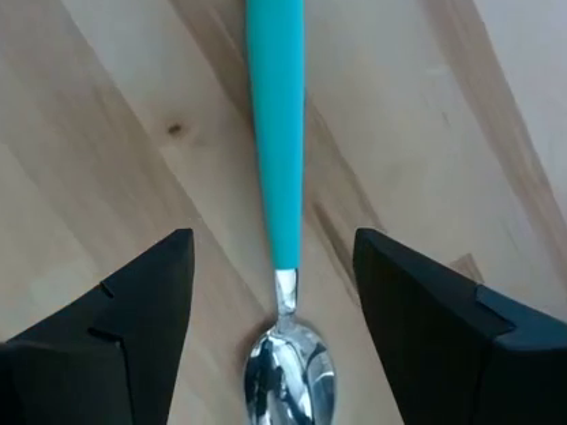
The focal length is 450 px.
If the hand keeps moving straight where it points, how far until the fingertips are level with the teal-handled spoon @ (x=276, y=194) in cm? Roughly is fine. 5 cm
